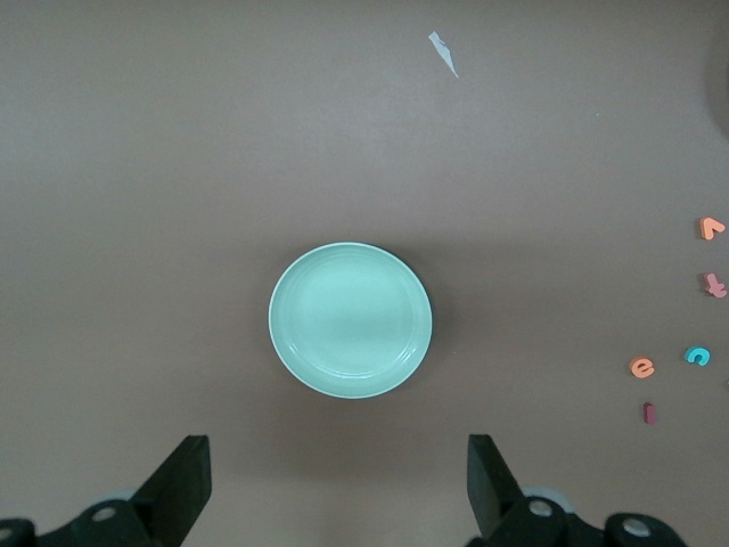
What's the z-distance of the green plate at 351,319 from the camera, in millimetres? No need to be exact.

549 millimetres.

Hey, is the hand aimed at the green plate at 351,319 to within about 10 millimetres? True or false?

False.

